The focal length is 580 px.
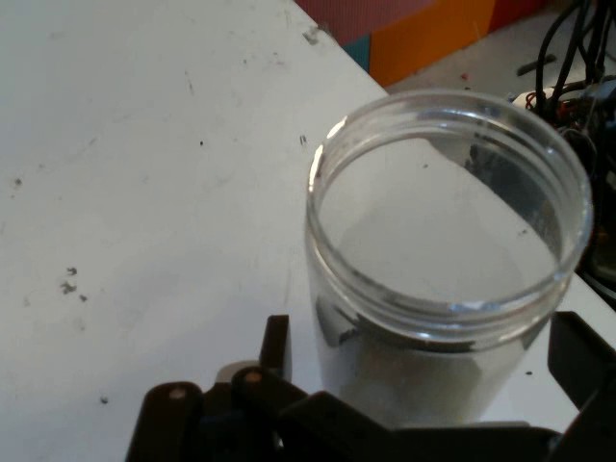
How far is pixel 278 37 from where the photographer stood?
0.446 meters

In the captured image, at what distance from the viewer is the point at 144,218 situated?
1.189ft

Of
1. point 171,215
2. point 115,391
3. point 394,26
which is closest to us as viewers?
point 115,391

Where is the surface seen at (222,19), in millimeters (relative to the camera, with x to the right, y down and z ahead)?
(-66, -168, 462)

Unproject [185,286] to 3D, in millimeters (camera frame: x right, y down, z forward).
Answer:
(-70, 31, 334)

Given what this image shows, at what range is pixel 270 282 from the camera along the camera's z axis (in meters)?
0.331

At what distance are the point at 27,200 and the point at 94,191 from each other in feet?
0.141

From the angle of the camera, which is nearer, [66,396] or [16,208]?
[66,396]

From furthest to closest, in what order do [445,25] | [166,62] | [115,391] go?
[445,25]
[166,62]
[115,391]

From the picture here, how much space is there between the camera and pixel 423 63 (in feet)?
3.929

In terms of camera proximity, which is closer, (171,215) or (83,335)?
(83,335)

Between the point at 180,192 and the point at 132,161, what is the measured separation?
4.5 centimetres

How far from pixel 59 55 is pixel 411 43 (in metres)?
0.796

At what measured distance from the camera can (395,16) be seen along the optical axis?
3.332 ft

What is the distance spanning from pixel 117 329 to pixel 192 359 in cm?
4.7

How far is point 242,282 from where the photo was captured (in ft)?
1.089

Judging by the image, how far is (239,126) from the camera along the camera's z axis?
399 millimetres

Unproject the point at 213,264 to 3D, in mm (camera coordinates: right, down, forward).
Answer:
(-55, 19, 340)

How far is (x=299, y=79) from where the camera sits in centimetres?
42.0

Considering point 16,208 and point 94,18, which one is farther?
point 94,18

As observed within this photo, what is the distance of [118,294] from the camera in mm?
334

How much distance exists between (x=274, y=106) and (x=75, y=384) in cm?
21.8

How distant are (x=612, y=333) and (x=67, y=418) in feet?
0.916
